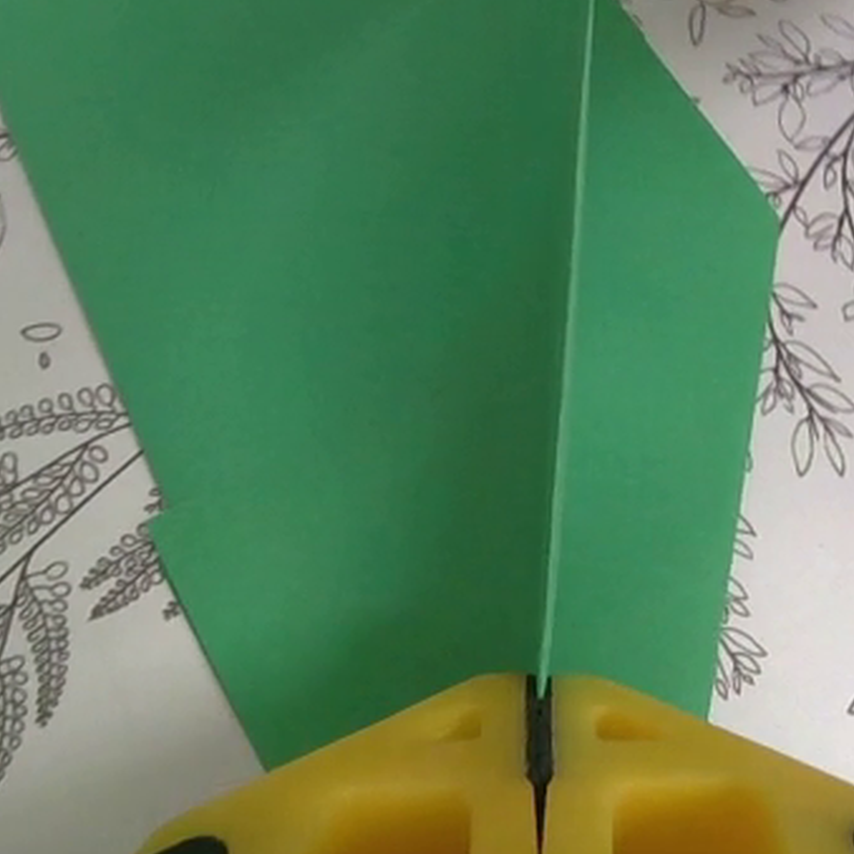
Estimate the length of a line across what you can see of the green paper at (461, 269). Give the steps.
Real size ≈ 9.4 cm
Endpoints: (123, 393), (738, 168)
Apparent size = √((738 - 123)² + (393 - 168)²) = 655 px
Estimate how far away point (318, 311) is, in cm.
12.8
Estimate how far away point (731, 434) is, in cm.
13.1
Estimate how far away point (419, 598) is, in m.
0.115
